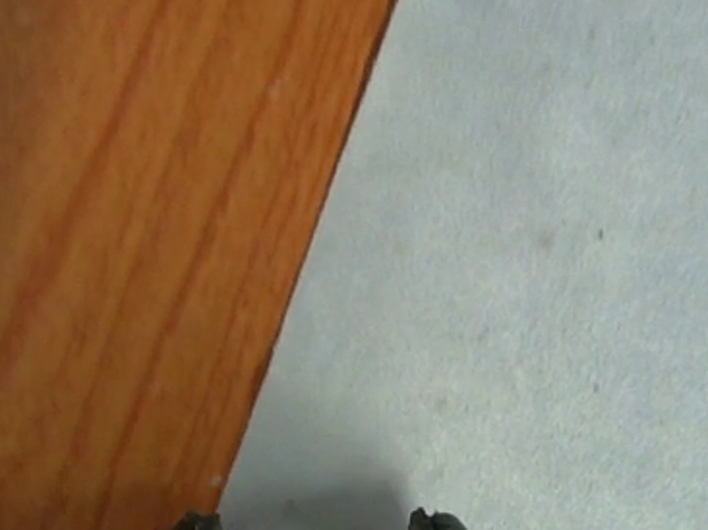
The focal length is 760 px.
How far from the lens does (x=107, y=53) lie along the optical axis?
0.101 meters

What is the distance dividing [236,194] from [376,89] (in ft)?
0.078

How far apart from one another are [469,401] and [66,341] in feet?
0.179

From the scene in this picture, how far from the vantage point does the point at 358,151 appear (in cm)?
10.4

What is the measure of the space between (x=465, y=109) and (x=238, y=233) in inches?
1.39

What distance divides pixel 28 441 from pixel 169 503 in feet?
0.067

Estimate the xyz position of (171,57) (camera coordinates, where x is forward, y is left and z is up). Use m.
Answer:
(0.102, 0.025, 0.028)

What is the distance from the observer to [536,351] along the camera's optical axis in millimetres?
105

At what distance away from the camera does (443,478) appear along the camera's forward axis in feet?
0.337

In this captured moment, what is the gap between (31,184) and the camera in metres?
0.099

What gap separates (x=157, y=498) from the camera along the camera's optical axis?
0.323 ft

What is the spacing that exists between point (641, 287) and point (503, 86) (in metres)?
0.034

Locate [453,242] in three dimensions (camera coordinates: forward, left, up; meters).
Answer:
(0.104, -0.013, 0.003)

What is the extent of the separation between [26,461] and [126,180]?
4.0 cm

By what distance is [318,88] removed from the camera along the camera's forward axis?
0.340 feet

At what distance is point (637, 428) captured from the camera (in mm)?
106

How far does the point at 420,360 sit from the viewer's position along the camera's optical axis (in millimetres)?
103

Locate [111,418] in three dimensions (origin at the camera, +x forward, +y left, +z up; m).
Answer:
(0.098, 0.032, -0.020)
